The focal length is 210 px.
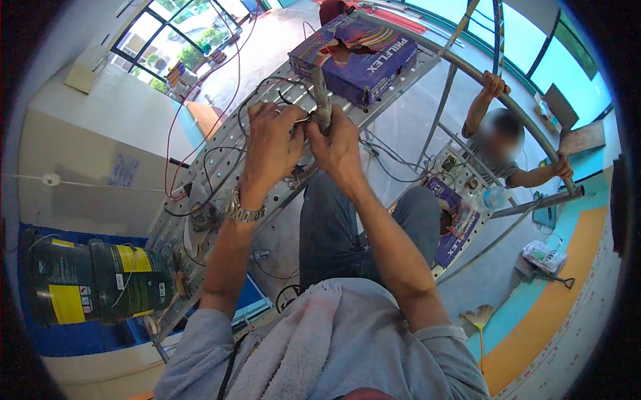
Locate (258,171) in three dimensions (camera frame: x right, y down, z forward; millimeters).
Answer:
(-78, -45, 281)

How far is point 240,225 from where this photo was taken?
1.000ft

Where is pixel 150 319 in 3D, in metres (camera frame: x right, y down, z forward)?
(-0.778, 0.552, 0.615)

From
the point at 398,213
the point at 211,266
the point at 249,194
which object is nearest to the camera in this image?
the point at 249,194

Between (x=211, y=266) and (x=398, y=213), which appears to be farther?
(x=398, y=213)

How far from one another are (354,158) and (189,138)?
2.293 metres

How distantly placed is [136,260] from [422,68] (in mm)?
1086

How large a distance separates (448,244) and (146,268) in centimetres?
109.2

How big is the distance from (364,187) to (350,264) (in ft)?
0.971

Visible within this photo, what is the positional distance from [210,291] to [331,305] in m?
0.223

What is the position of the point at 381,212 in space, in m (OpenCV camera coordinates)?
(0.107, 0.015, 0.311)

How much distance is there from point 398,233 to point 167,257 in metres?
0.771

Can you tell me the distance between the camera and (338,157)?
0.293 metres

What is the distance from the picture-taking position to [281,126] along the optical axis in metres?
0.266

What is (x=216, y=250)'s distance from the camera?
324 millimetres

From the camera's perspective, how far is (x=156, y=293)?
509 millimetres

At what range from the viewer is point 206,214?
20.39 inches

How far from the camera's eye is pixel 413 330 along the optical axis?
0.842 feet

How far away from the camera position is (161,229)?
2.112ft

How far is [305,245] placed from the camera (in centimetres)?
59.2

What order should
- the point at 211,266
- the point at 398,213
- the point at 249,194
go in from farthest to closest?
the point at 398,213 → the point at 211,266 → the point at 249,194
